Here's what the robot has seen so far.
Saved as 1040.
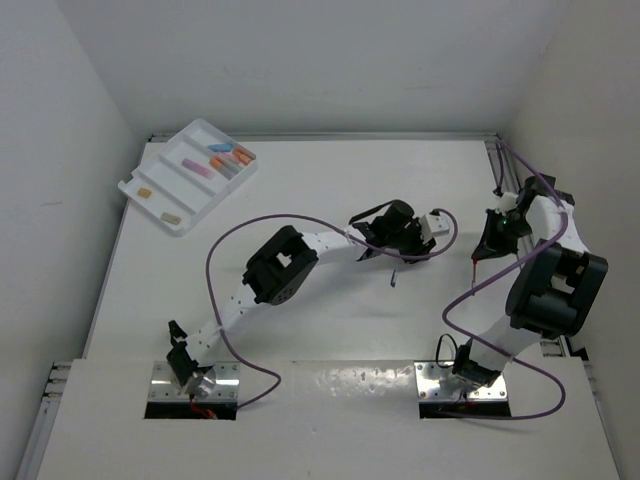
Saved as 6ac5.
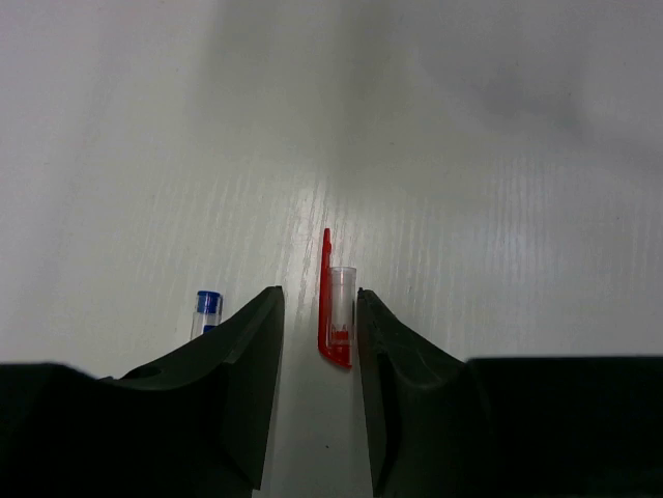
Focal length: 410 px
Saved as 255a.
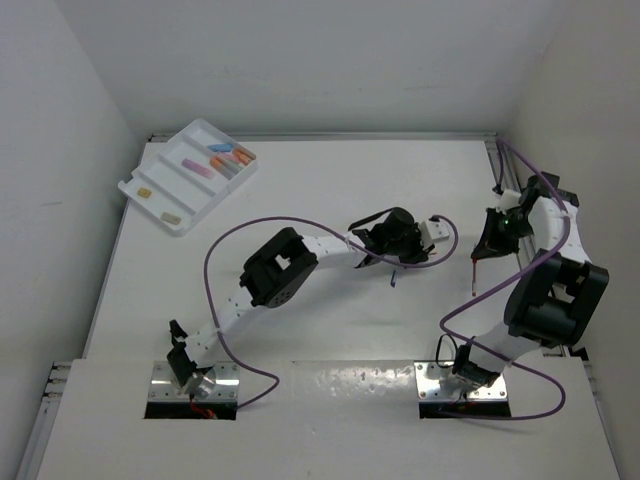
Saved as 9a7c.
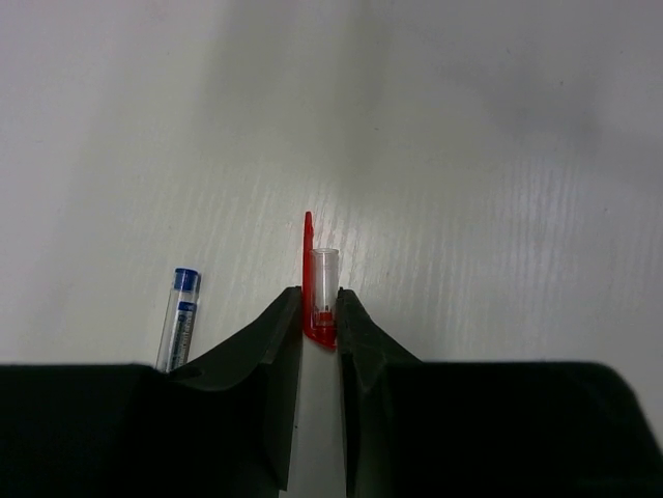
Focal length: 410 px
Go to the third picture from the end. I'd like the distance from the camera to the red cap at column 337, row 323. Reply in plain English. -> Somewhere near 15.0 centimetres.
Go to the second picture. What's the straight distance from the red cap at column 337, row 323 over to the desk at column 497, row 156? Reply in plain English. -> Best guess: 9.4 centimetres.
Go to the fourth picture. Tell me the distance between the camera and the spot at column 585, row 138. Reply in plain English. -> Its depth is about 16.3 centimetres.
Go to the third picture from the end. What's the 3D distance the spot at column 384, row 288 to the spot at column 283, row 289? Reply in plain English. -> About 3.8 centimetres apart.
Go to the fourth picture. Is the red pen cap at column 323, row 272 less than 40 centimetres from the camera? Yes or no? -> yes
